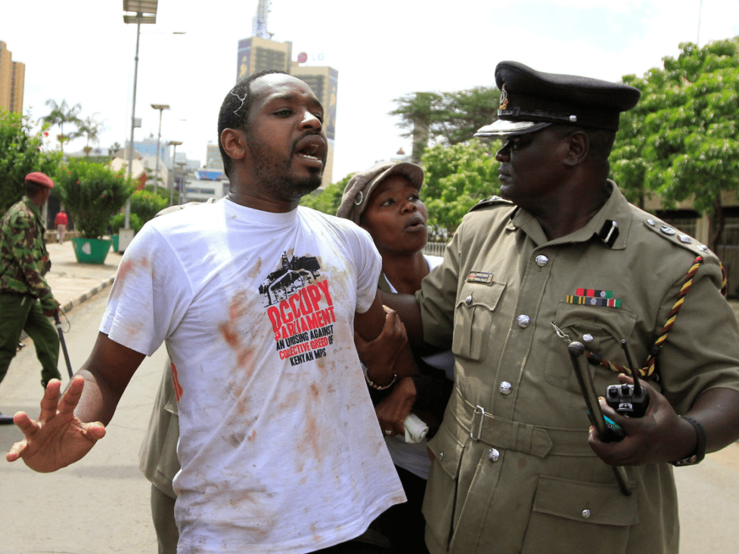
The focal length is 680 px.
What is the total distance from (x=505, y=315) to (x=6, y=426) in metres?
5.11

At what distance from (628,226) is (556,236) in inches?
9.0

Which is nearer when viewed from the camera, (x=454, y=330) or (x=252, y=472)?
(x=252, y=472)

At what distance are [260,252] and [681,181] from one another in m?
17.4

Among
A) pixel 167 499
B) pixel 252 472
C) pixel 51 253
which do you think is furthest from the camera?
pixel 51 253

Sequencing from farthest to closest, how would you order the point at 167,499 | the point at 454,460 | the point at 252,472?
the point at 167,499 → the point at 454,460 → the point at 252,472

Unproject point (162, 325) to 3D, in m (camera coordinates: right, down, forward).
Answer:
(-0.55, 0.13, 1.82)

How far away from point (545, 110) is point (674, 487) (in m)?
1.25

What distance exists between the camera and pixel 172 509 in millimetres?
2787

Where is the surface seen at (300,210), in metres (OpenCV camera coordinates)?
(-0.23, -0.22, 2.28)

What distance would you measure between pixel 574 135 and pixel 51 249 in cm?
2761

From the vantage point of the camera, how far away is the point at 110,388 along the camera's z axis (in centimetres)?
180

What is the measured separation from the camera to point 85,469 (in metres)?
4.97

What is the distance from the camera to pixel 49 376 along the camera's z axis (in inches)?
255

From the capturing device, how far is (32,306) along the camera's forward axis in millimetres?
6273

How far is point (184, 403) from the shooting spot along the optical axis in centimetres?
187

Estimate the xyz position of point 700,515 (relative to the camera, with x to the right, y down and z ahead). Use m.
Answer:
(2.20, 1.58, 4.53)

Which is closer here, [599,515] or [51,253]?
[599,515]

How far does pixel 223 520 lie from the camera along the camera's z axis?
5.82 ft

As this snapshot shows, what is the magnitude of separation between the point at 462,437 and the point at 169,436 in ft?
3.95

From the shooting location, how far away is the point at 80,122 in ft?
183

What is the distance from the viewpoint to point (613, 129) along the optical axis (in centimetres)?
221
